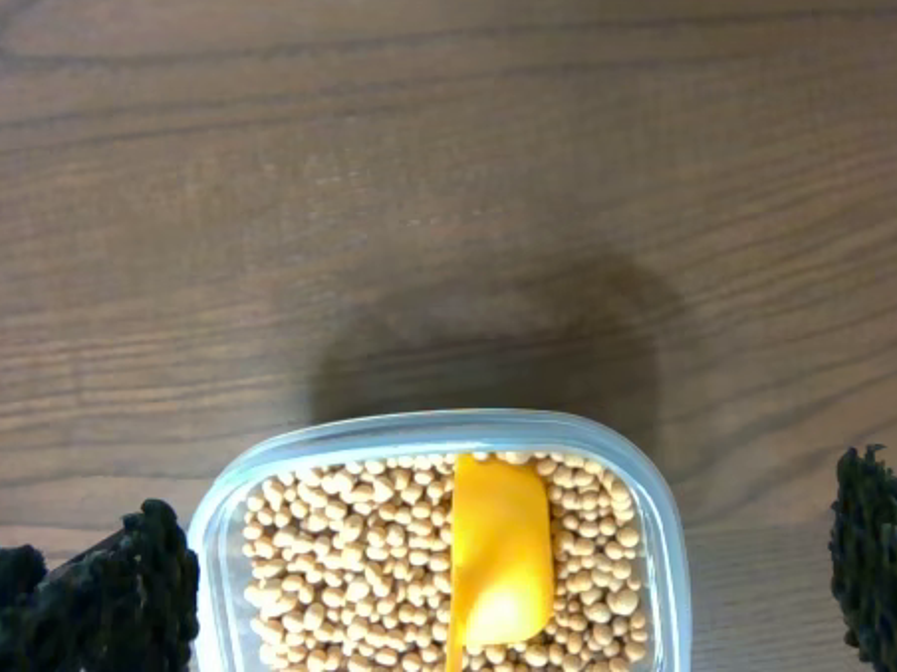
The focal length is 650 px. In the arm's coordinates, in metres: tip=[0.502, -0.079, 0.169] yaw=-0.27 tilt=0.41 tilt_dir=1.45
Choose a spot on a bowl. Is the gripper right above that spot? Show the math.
Bowl: pixel (469, 431)
Spot straight below the gripper: (513, 412)
Error right in the picture ≈ -0.014 m
Error up in the picture ≈ -0.006 m
Picture right, in the arm's axes = (cos(yaw), sin(yaw)) = (cos(-0.27), sin(-0.27)) = (0.964, -0.267)
Picture up, in the arm's axes = (-sin(yaw), cos(yaw)) = (0.267, 0.964)
Move = error right × picture right + error up × picture up = -0.014 × (0.964, -0.267) + (-0.006) × (0.267, 0.964) = (-0.015, -0.002) m
Goal = tip + move = (0.502, -0.079) + (-0.015, -0.002) = (0.487, -0.081) m
Distance to move = √((-0.015)² + (-0.002)²) = 0.015 m
Lined up (within 0.02 m)? 0.015 < 0.02, so yes
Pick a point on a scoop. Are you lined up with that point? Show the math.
Scoop: pixel (501, 550)
Spot straight below the gripper: (513, 412)
Error right in the picture ≈ -0.003 m
Error up in the picture ≈ -0.044 m
Picture right, in the arm's axes = (cos(yaw), sin(yaw)) = (cos(-0.27), sin(-0.27)) = (0.964, -0.267)
Picture up, in the arm's axes = (-sin(yaw), cos(yaw)) = (0.267, 0.964)
Move = error right × picture right + error up × picture up = -0.003 × (0.964, -0.267) + (-0.044) × (0.267, 0.964) = (-0.015, -0.042) m
Goal = tip + move = (0.502, -0.079) + (-0.015, -0.042) = (0.487, -0.121) m
Distance to move = √((-0.015)² + (-0.042)²) = 0.045 m
Lined up (within 0.02 m)? 0.045 ≥ 0.02, so no
